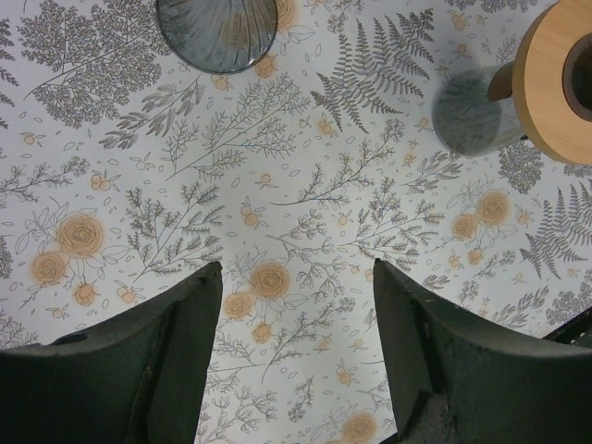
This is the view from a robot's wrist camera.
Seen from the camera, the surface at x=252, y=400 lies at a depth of 0.379 m.
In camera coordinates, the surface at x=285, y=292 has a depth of 0.373 m.
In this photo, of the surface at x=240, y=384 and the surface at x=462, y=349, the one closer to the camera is the surface at x=462, y=349.
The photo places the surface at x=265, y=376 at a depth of 0.378 m.
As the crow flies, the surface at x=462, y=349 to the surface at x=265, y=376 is 0.346 m.
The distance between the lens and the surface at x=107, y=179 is 0.330 m.
